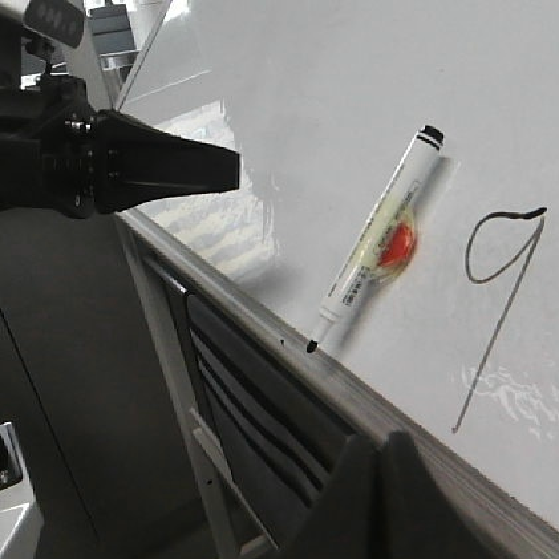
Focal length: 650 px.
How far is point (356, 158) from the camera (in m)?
0.419
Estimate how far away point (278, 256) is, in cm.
45.2
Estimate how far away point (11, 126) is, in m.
0.316
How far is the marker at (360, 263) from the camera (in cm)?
36.7
